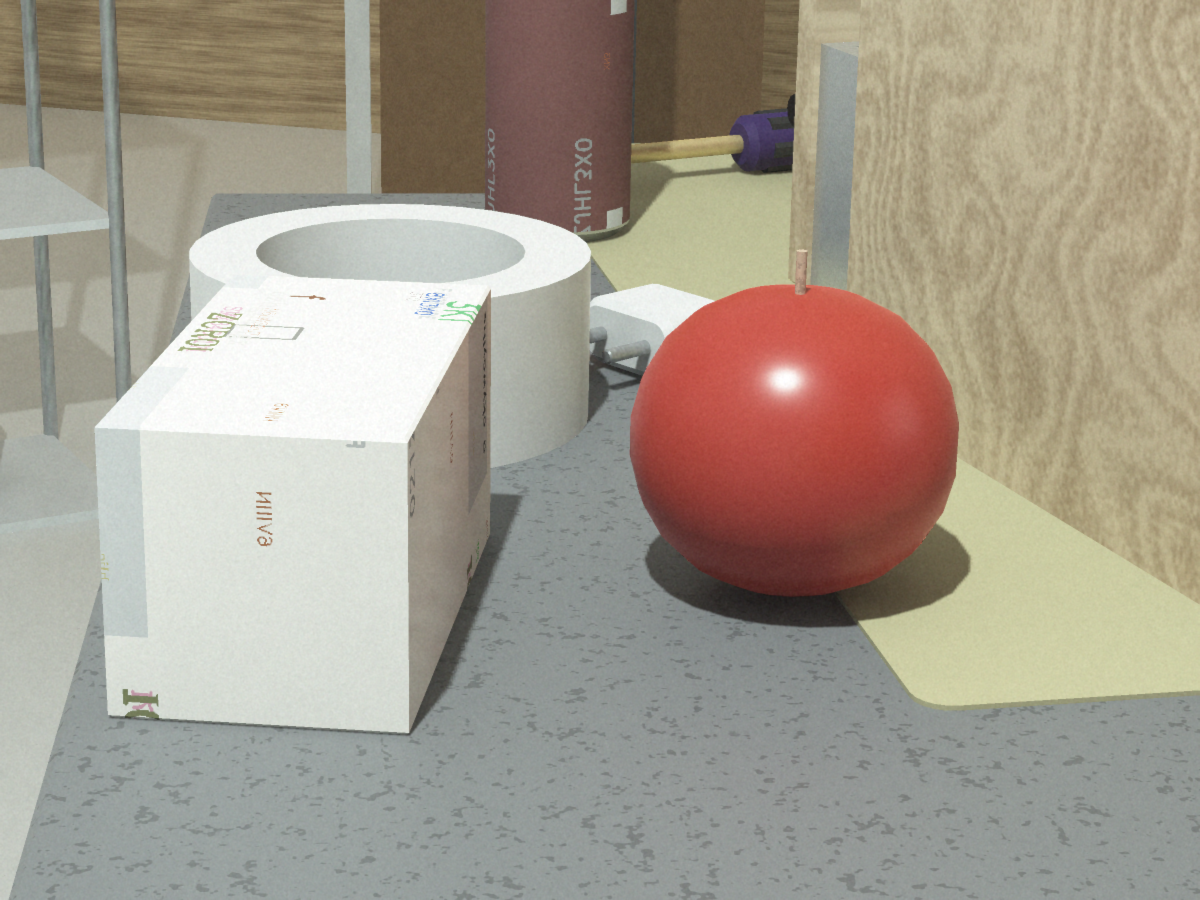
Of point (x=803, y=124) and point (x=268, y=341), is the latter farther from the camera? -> no
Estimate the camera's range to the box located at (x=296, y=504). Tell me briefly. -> The depth of the box located at (x=296, y=504) is 0.534 m.
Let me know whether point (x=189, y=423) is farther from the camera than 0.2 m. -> yes
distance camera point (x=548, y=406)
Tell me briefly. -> The camera is separated from point (x=548, y=406) by 0.720 m.
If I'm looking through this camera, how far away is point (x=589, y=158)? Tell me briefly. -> The estimated depth of point (x=589, y=158) from the camera is 0.930 m.
